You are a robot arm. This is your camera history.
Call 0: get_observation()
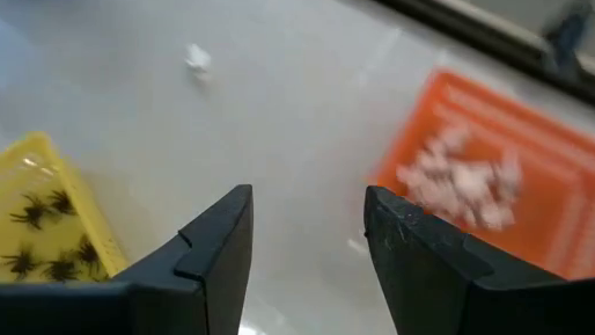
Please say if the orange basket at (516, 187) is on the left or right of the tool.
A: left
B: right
B
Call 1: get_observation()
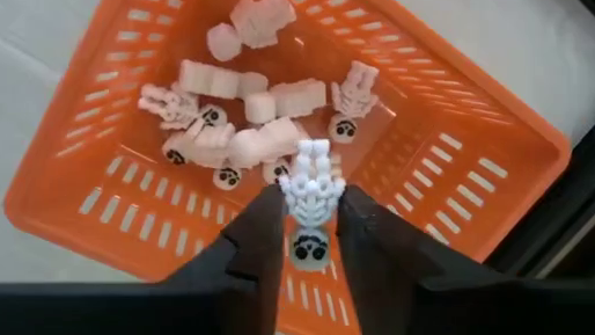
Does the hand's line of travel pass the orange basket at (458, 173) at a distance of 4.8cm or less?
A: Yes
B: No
B
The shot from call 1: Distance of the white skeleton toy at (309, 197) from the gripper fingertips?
0.9cm
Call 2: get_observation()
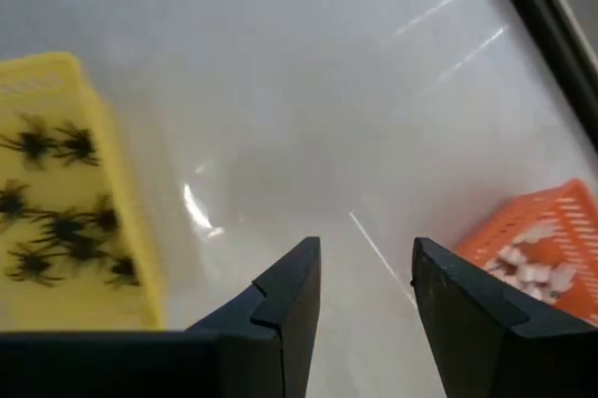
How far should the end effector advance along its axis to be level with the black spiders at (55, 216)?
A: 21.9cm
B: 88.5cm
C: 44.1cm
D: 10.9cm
D
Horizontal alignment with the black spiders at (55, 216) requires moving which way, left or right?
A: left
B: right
A
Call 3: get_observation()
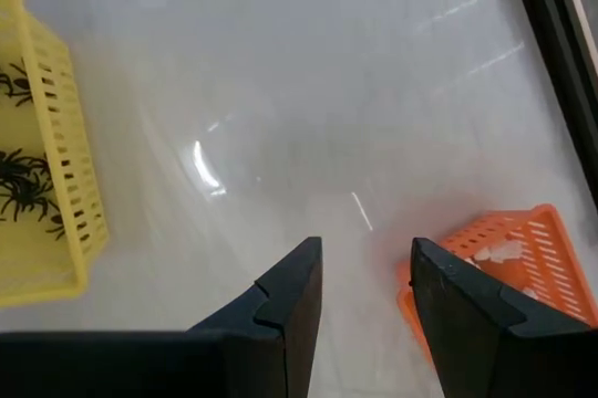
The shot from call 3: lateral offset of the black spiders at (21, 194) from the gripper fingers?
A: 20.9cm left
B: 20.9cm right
A
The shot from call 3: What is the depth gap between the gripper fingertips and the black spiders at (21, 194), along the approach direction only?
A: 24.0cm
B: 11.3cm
B
